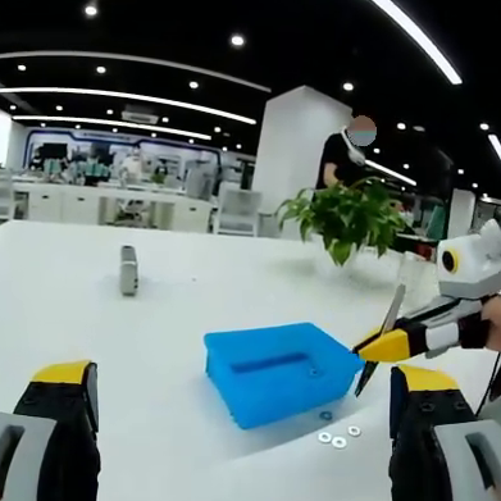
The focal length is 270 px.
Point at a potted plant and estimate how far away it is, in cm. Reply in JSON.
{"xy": [353, 217], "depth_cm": 69.8}
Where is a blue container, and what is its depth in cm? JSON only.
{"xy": [273, 373], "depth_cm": 31.7}
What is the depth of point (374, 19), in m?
1.61
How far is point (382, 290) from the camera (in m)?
0.76
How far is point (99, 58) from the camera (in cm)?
291.3
